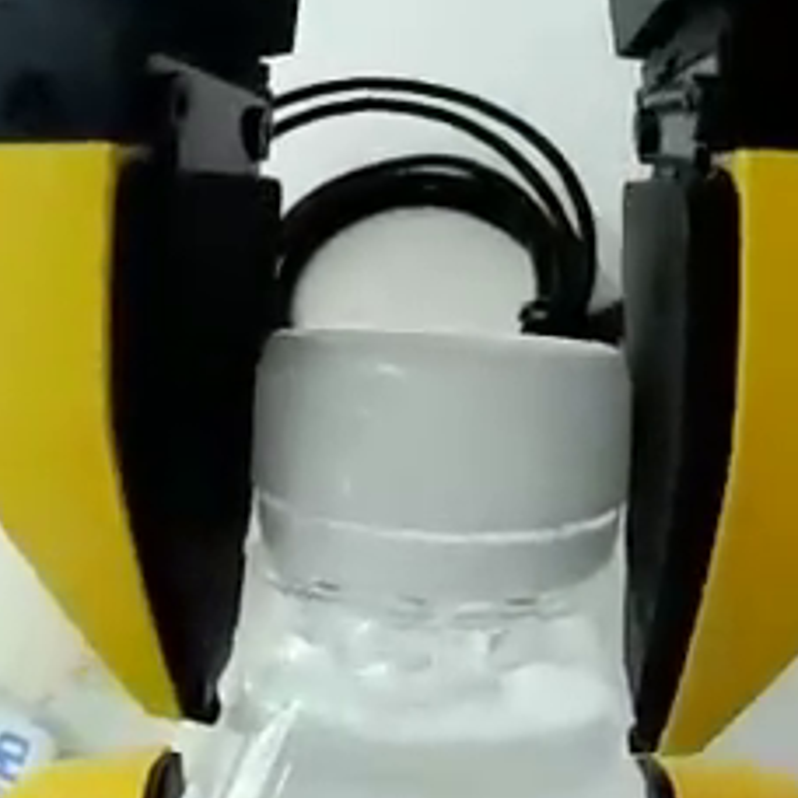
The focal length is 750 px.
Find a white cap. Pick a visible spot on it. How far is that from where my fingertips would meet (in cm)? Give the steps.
Where the fingertips would meet: pixel (428, 695), depth ≈ 12.4 cm
White cap: pixel (428, 463), depth ≈ 6.1 cm
Forward = object depth - fingertip depth = 6.1 - 12.4 = -6.3 cm
Right of the fingertips ≈ 0.1 cm
Down from the fingertips ≈ -4.6 cm
Distance = √(forward² + right² + down²) = √((-6.3)² + 0.1² + (-4.6)²) = 7.8 cm
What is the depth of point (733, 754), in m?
0.151
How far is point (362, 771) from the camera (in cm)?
6.8
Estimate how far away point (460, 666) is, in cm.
6.9
